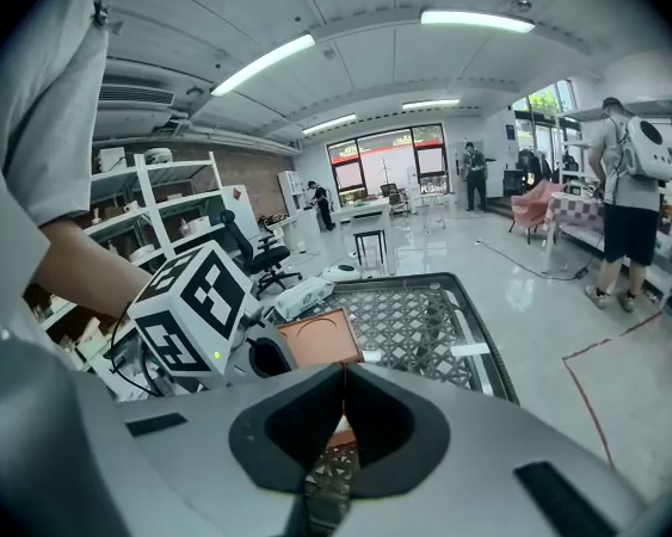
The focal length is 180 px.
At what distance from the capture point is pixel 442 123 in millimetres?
3448

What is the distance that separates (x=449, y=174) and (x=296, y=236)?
13.934ft

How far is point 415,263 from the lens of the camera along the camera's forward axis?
2118 mm

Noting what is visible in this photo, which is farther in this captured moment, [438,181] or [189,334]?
[438,181]

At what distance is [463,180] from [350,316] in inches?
206.94

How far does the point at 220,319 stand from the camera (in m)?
0.11

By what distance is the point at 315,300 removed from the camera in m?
0.55

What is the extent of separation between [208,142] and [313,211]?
3.01 m

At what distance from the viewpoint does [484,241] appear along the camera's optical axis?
2154mm

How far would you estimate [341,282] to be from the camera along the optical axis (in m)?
0.64

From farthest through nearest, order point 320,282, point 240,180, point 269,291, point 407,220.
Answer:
1. point 407,220
2. point 240,180
3. point 269,291
4. point 320,282

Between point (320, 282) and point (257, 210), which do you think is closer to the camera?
point (320, 282)

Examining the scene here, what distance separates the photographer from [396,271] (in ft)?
6.68

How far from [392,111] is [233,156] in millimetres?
3828

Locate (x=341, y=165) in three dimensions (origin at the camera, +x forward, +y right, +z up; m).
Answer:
(4.667, 0.147, 2.905)

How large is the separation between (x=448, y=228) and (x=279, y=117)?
159.22 inches

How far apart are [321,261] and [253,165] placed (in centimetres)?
279.9

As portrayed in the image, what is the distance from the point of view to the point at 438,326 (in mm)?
362

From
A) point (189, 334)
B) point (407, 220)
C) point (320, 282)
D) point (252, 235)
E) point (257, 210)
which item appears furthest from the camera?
point (407, 220)

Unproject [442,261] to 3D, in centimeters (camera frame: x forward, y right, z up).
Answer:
(197.2, 128.7, 8.8)

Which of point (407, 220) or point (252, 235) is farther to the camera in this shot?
point (407, 220)

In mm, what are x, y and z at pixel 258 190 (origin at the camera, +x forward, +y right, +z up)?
(3692, -1736, 1749)

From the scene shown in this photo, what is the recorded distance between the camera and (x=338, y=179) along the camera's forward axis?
4.88m
